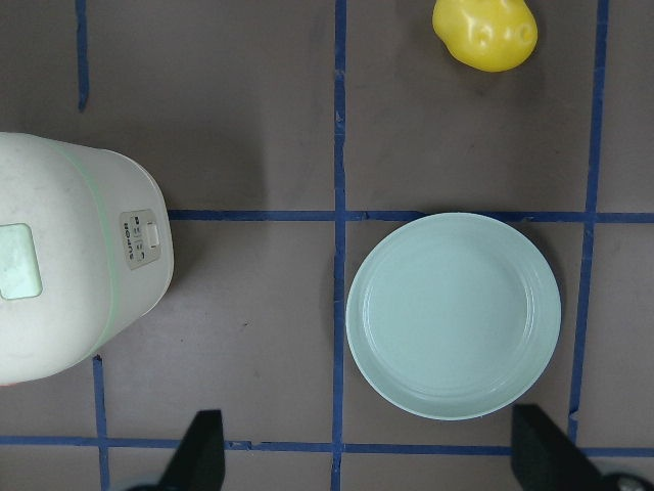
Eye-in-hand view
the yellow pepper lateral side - Right.
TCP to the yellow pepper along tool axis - 25 cm.
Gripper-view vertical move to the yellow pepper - Up.
